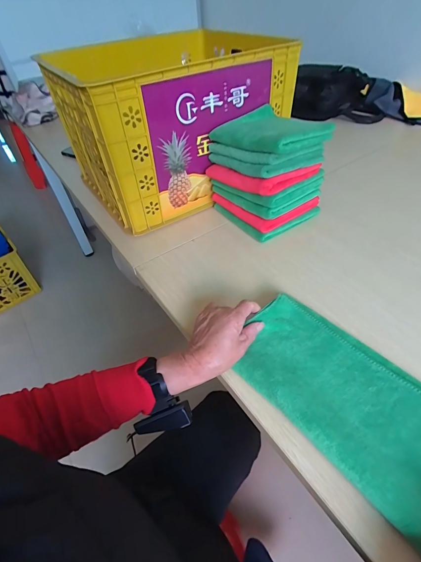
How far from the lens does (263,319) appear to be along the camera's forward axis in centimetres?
43.4

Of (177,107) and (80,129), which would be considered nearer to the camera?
(177,107)

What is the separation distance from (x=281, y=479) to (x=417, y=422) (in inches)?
29.86

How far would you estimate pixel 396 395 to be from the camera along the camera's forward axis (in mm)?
356

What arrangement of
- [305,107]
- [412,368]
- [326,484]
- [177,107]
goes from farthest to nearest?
[305,107], [177,107], [412,368], [326,484]

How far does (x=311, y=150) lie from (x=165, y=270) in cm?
35.9

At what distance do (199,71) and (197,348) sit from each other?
498 mm

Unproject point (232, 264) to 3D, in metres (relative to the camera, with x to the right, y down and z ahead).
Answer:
(0.041, -0.031, 0.557)

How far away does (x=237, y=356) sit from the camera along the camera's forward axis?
38.2 centimetres

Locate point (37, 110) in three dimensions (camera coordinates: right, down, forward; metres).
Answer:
(-0.800, -0.788, 1.355)

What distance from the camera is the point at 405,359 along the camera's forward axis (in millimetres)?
422

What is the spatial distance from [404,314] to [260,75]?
539mm

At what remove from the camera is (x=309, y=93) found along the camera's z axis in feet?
3.949

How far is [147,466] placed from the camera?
0.482 meters

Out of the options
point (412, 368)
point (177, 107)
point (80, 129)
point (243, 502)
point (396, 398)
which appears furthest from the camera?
point (243, 502)

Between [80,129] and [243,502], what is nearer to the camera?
[80,129]

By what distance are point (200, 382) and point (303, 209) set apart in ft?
1.423

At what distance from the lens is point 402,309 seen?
1.607 feet

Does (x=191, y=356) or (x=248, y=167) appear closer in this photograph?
(x=191, y=356)

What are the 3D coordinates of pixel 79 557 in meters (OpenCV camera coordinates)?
(-0.063, 0.133, 0.141)

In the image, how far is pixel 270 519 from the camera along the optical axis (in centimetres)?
88.8

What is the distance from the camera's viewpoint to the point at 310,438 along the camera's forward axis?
1.075ft

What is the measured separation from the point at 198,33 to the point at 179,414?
1094 mm
